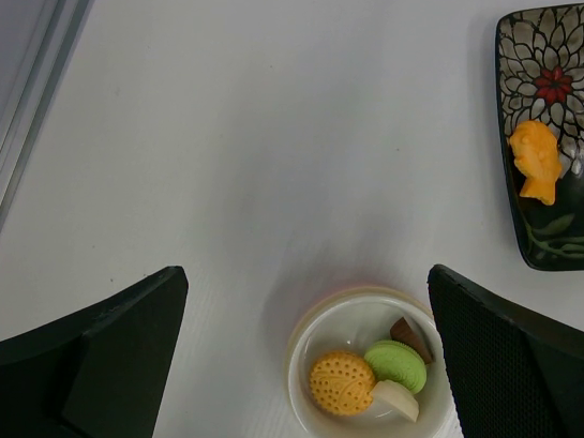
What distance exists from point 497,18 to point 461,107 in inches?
3.05

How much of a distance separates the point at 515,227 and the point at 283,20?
236 mm

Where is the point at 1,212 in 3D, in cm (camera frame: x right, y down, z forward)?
(-23.3, -0.5, 33.7)

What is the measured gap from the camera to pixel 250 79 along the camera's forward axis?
330mm

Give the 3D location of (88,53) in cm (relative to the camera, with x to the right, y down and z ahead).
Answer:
(-16.2, -13.2, 33.5)

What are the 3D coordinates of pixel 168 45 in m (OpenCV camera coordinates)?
(-0.098, -0.138, 0.333)

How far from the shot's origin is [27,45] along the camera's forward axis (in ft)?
1.130

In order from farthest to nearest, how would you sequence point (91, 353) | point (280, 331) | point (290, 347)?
point (280, 331) → point (290, 347) → point (91, 353)

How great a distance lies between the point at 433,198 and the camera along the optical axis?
0.321 meters

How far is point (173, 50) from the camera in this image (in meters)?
0.333

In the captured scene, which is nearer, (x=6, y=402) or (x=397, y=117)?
(x=6, y=402)

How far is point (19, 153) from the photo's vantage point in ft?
1.115

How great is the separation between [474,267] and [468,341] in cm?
22.9

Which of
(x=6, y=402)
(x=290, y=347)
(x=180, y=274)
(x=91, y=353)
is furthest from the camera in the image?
(x=290, y=347)

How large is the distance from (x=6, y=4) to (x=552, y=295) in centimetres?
49.1

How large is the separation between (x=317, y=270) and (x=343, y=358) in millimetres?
69

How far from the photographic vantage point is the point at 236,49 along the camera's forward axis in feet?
1.087

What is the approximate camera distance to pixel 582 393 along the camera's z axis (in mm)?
63

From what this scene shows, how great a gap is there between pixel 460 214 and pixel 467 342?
0.229 meters

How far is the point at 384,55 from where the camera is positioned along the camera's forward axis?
1.074 ft

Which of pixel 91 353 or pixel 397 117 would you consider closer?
pixel 91 353

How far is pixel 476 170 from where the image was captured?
1.054 ft

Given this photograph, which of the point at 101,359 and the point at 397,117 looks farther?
the point at 397,117
